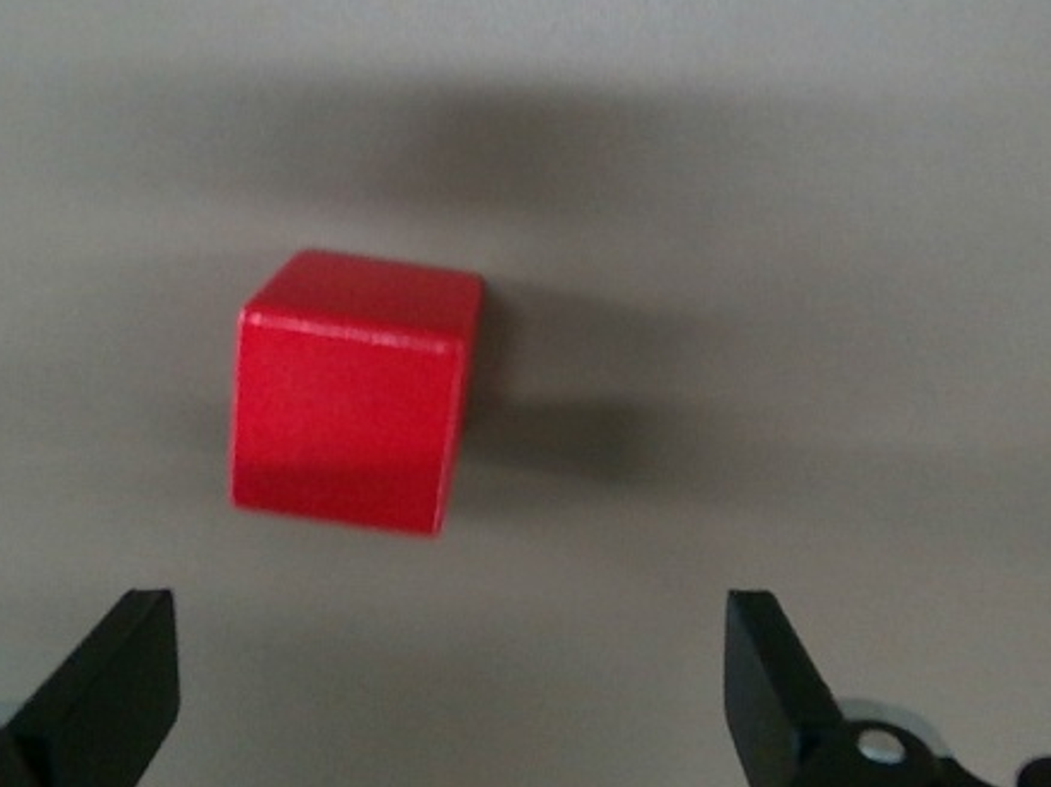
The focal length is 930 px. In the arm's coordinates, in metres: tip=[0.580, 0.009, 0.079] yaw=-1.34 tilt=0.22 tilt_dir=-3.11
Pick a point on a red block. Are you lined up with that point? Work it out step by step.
Red block: pixel (351, 344)
Spot straight below the gripper: (487, 387)
Offset right in the picture ≈ -0.025 m
Offset up in the picture ≈ 0.032 m
Picture right, in the arm's axes = (cos(yaw), sin(yaw)) = (cos(-1.34), sin(-1.34)) = (0.229, -0.973)
Picture up, in the arm's axes = (-sin(yaw), cos(yaw)) = (0.973, 0.229)
Move = offset right × picture right + offset up × picture up = -0.025 × (0.229, -0.973) + 0.032 × (0.973, 0.229) = (0.025, 0.032) m
Target = tip + move = (0.580, 0.009) + (0.025, 0.032) = (0.605, 0.041) m
Distance to move = √(0.025² + 0.032²) = 0.041 m
Lined up (within 0.02 m)? 0.041 ≥ 0.02, so no
